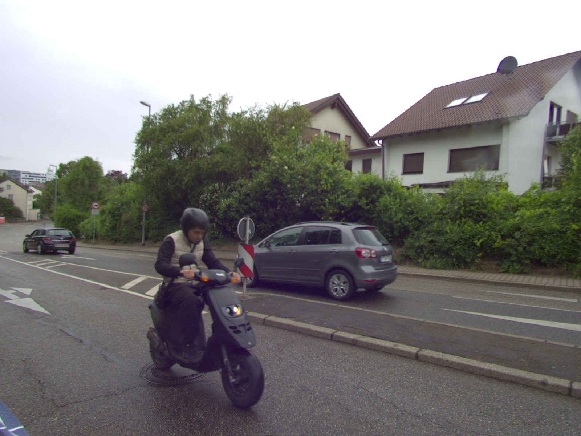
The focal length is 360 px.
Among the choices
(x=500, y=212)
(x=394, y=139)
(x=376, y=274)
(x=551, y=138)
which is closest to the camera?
(x=376, y=274)

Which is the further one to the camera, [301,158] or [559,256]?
[301,158]

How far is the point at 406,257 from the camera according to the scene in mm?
6882

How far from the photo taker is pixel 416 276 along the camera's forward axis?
6.75 meters

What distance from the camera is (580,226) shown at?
10580mm

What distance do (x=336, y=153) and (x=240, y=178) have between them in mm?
5477

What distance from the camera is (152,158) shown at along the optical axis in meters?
23.4

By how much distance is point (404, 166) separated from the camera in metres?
25.4

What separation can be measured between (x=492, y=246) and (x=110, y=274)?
1239 cm

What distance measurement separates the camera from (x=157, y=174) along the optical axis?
2245cm

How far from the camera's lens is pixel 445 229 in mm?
13379

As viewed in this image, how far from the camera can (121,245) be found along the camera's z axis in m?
29.1

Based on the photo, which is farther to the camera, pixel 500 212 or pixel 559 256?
pixel 500 212

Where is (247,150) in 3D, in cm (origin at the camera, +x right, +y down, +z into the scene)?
(-258, -394, 2156)

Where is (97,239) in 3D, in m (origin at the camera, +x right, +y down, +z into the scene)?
(-17.99, 1.97, 33.03)

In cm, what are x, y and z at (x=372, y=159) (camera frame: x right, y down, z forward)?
(656, -458, 2963)

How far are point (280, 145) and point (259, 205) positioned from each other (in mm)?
3141

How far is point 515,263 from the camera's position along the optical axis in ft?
39.5

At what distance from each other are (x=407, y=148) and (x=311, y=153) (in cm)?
932

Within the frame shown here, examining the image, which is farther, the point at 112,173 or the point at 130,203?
the point at 112,173

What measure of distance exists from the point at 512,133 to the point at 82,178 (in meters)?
46.5

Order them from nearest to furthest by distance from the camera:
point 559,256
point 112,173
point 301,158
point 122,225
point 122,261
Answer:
point 559,256 < point 122,261 < point 301,158 < point 122,225 < point 112,173

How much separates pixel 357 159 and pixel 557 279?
21.3 metres
